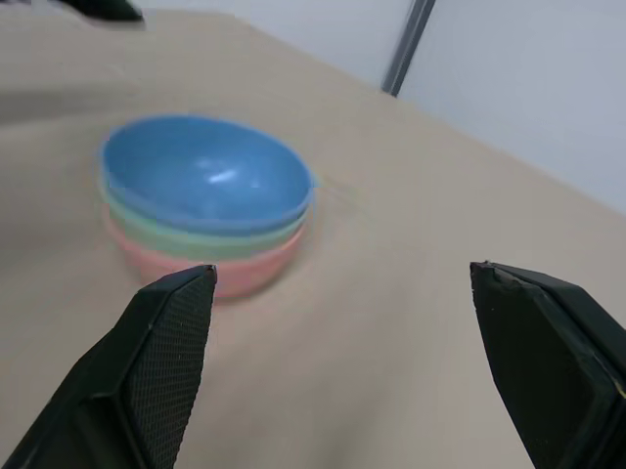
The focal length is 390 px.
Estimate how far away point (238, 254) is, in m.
0.222
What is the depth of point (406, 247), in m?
0.364
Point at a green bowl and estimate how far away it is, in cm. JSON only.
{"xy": [179, 243], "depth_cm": 21.0}
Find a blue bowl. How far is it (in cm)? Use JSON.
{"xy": [201, 175], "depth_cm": 29.3}
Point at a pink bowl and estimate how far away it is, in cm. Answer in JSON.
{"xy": [242, 277], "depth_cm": 24.2}
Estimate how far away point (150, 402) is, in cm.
6.4
